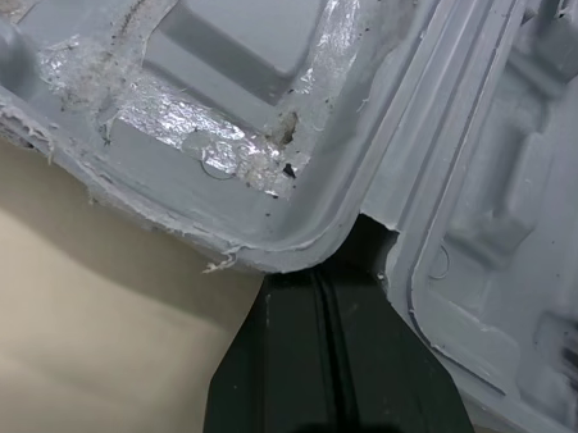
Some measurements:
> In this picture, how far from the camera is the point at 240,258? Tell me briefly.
Roughly 3.1 inches from the viewpoint.
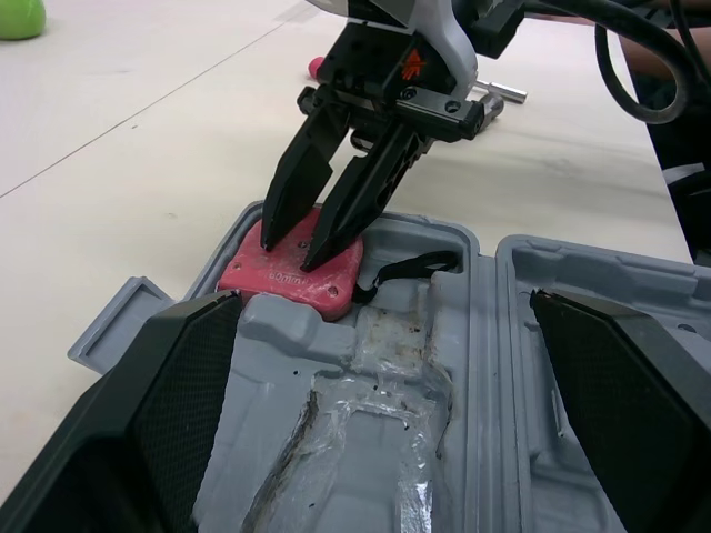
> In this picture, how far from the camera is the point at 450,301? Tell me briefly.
Roughly 7.3 inches from the viewpoint.
